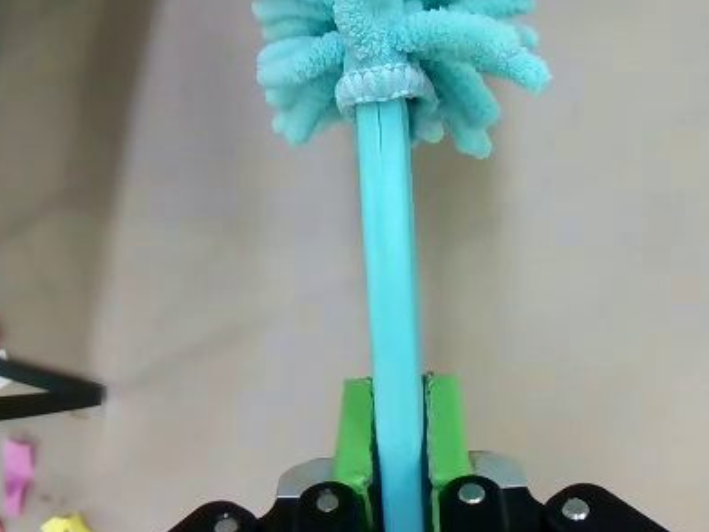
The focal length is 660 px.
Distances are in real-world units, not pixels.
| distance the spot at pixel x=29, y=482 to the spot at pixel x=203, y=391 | 13.1 cm |
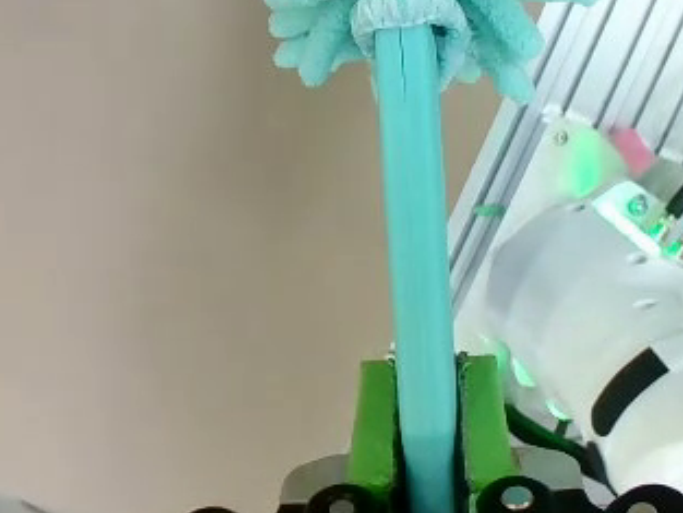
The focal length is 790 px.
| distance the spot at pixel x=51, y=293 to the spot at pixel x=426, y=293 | 33.2 cm |
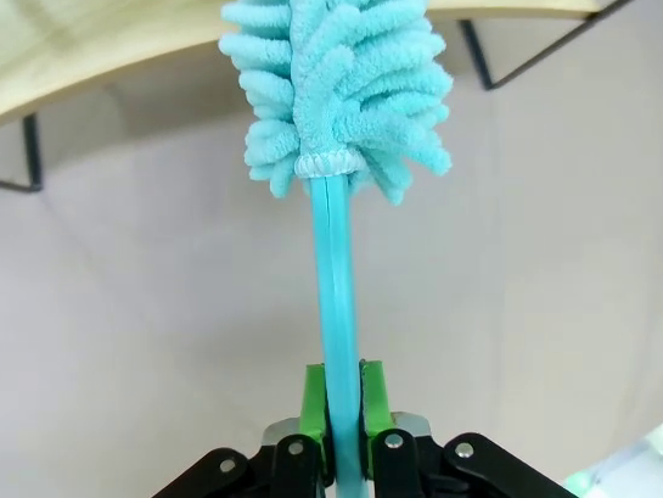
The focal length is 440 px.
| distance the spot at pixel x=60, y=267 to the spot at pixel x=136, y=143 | 12.1 cm |
